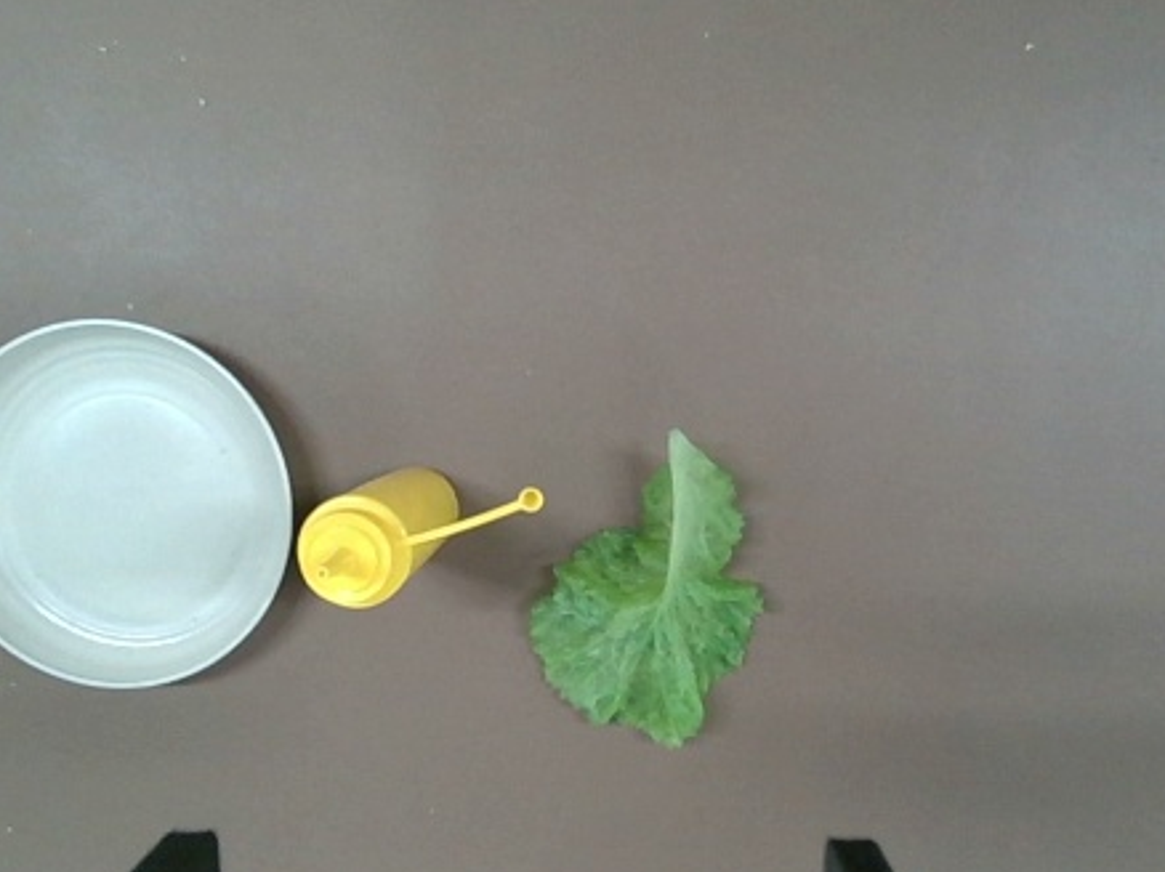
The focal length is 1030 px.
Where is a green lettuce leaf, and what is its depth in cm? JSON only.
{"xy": [642, 623], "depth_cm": 54.5}
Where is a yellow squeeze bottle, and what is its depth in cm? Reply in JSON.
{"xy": [371, 535], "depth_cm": 41.5}
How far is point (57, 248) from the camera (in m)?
0.55
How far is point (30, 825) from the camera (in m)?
0.60
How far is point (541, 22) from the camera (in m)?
0.53
